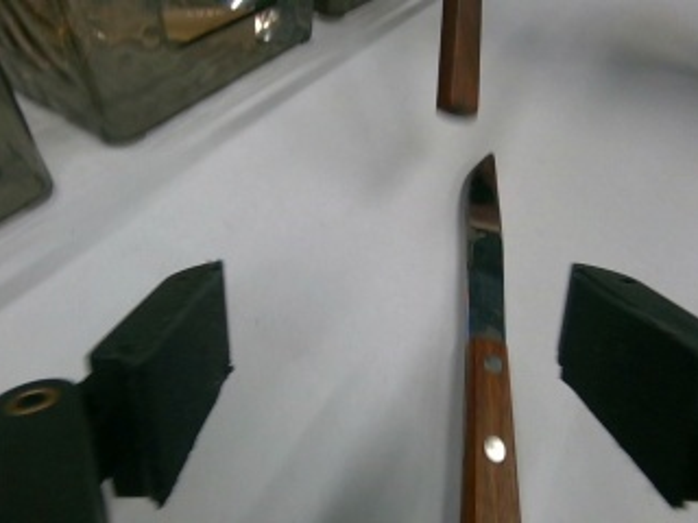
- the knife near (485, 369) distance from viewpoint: 14.7cm.
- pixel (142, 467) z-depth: 6.5cm.
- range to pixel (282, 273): 17.4cm.
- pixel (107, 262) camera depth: 16.8cm.
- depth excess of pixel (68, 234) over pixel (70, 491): 12.6cm.
